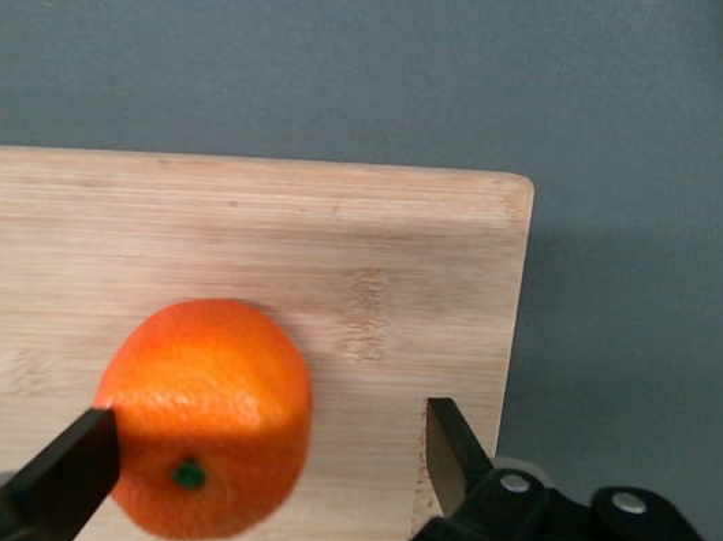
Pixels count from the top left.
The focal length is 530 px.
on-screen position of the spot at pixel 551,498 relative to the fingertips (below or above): below
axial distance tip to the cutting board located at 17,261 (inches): 1.1
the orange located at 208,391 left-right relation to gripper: left
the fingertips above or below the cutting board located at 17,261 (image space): below
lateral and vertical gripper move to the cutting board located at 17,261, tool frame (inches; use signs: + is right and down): (-3.7, -2.0)
